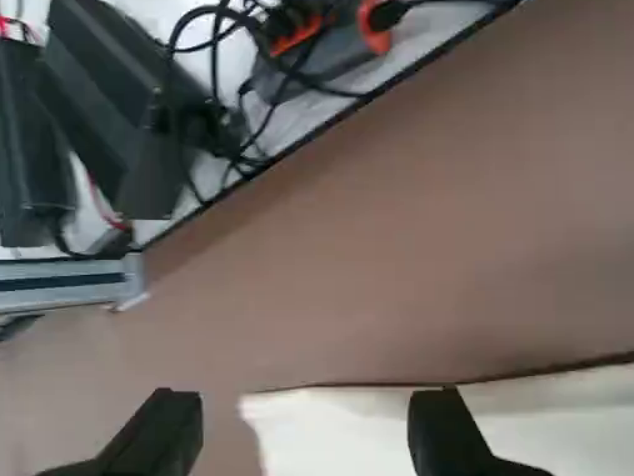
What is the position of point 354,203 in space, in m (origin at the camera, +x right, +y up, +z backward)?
(0.023, 0.022, -0.299)

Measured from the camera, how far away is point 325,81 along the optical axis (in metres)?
0.31

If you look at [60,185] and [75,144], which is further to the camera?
[60,185]

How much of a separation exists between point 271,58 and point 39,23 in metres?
0.55

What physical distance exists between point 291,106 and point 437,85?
4.69 inches

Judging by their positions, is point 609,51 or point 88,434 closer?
point 609,51

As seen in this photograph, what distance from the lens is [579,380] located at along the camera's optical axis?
8.12 inches

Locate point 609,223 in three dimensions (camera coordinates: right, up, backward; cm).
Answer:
(12.5, 0.6, -20.1)

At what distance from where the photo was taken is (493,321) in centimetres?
23.6

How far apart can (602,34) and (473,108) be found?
0.06 meters

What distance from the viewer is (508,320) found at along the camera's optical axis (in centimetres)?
23.1

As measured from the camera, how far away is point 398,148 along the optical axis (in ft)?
0.91

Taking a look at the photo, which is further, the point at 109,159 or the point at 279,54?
the point at 109,159

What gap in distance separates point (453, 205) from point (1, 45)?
2.063 feet

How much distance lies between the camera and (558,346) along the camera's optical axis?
0.21m

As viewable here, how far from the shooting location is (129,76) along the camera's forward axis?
1.282ft

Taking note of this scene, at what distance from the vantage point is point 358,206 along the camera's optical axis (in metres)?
0.30

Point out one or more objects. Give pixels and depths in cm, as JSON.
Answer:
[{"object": "tablecloth", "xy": [524, 440], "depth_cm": 22.2}]
